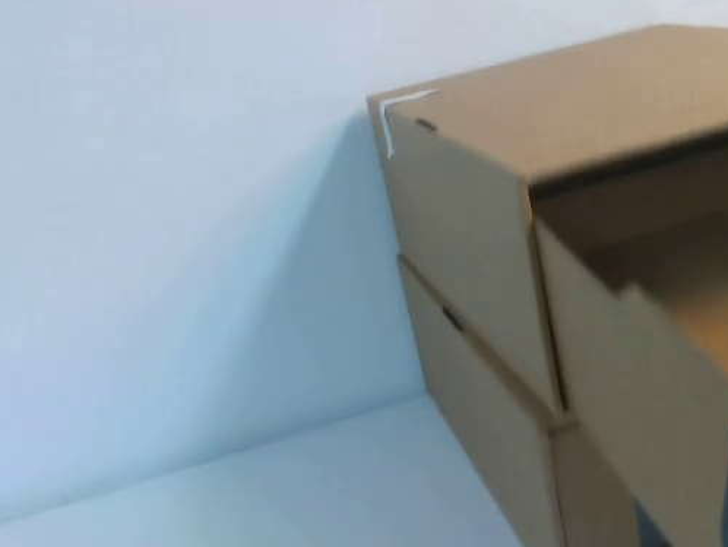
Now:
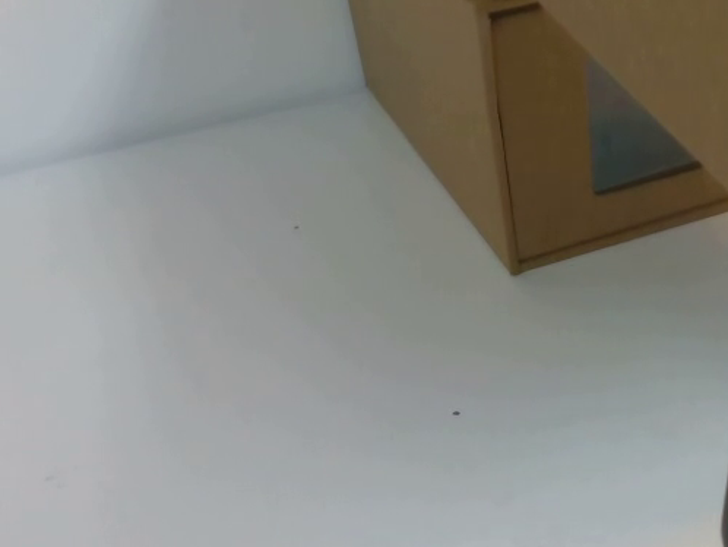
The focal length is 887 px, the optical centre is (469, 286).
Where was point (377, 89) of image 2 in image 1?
[439, 404]
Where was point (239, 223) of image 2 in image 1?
out of view
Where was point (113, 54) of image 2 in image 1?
[211, 386]
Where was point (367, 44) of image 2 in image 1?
[430, 368]
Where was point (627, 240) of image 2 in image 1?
out of view
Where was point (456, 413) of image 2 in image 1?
out of view
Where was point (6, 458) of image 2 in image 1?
out of view
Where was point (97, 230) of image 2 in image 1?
out of view
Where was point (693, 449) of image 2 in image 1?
out of view
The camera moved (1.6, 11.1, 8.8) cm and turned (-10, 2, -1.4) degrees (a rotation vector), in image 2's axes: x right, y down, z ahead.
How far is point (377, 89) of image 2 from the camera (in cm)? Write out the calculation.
Same point in image 1: (439, 404)
Lens distortion: small
Without the rotation = (439, 404) rotated by (10, -2, 1.4) degrees = (407, 247)
Parallax in y = 247 - 89 = 158 px
Pixels from centre = 247 - 286 = -39 px
Depth = (focal length * move down - pixels from centre * move ahead) / parallax = (887 * 11.1 - (-39) * 8.8) / 158 = (9845.7 - (-343.2)) / 158 = 10188.9 / 158 = 64.5 cm
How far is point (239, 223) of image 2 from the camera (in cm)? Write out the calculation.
Same point in image 1: out of view, so can't triangulate
Estimated depth: about 53.9 cm
